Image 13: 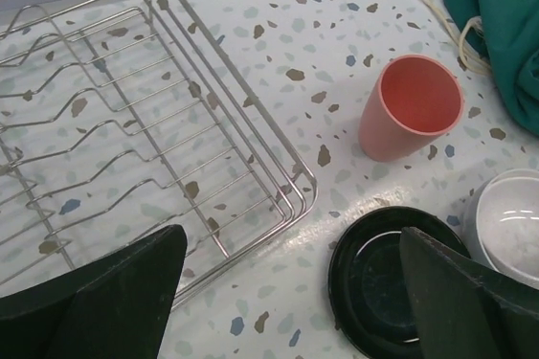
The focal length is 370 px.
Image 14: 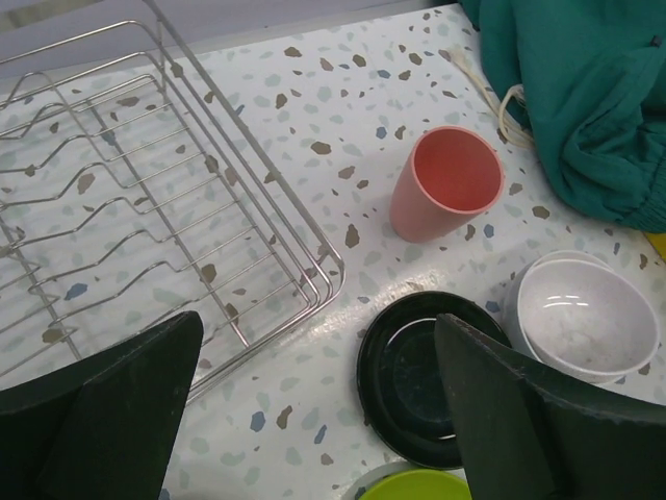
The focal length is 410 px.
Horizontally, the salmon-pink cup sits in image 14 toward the right.
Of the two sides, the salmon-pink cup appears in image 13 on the right.
